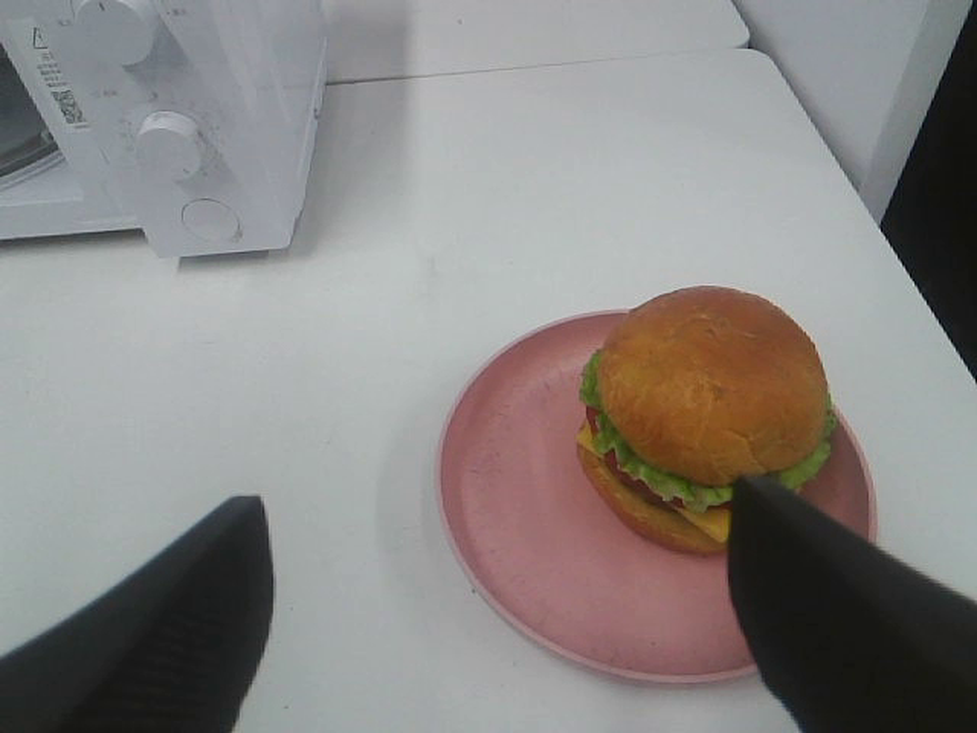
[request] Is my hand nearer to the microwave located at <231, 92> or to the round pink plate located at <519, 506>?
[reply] round pink plate
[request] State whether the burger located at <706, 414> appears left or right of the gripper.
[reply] right
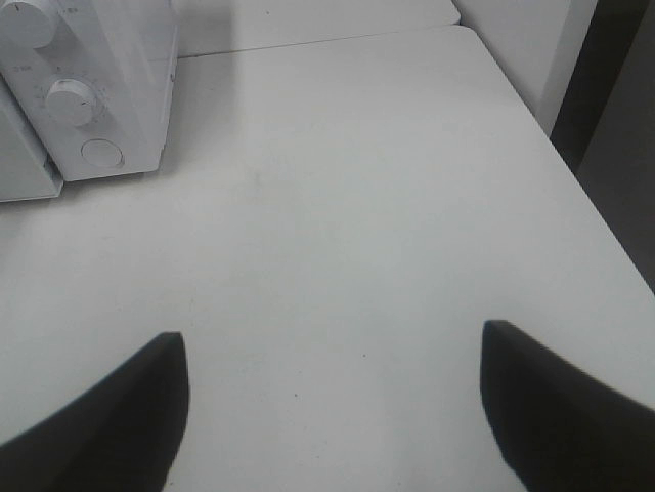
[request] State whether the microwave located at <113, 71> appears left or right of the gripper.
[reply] left
